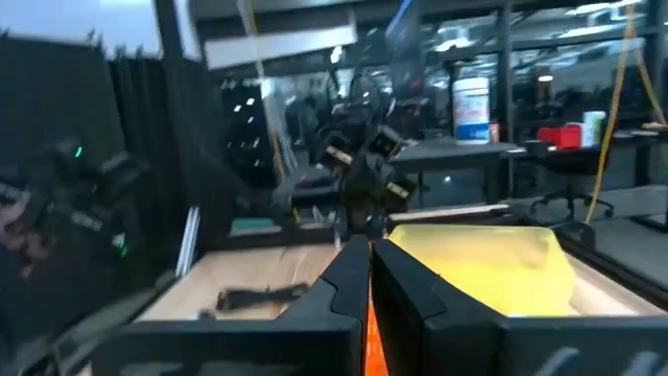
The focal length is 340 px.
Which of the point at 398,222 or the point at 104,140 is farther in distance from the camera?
the point at 104,140

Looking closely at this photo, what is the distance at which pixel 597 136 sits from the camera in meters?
2.439

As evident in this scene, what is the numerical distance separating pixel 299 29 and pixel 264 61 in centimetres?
47.2

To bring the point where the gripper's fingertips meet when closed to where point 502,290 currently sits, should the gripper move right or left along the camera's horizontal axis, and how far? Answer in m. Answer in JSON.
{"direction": "right", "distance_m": 0.199}

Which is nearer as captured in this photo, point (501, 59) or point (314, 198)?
point (314, 198)

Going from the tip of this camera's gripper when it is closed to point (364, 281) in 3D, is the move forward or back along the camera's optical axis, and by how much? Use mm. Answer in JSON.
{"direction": "back", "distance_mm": 36}

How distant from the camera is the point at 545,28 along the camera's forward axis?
11.204 ft

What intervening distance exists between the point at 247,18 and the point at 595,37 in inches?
138.25

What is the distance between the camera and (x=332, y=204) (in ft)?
3.490

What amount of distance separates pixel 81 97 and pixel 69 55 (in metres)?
0.256

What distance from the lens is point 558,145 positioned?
2.471 meters

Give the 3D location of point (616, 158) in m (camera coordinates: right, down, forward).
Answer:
(2.947, -0.341, 3.597)

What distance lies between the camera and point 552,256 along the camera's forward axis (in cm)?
49.0

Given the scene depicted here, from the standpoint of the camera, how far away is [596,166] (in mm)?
2876

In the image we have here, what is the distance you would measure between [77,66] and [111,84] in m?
0.238

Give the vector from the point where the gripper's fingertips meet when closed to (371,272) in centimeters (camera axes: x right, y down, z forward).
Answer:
(-0.2, 0.3, -1.9)

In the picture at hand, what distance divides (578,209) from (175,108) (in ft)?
12.556

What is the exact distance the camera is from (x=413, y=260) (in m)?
0.084

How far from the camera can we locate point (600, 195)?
11.646 ft

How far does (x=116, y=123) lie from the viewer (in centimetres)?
239.9

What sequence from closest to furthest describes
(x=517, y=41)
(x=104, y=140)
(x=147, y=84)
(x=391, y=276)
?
(x=391, y=276) → (x=104, y=140) → (x=147, y=84) → (x=517, y=41)

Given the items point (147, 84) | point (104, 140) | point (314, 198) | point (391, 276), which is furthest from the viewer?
point (147, 84)

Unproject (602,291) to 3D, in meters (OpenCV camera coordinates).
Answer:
(0.359, 0.139, 0.461)

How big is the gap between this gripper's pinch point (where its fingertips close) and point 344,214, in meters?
0.674

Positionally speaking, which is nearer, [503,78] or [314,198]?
[314,198]

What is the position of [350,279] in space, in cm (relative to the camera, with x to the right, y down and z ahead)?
(0.2, 1.9, 7.4)

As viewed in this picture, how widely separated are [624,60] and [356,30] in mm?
2607
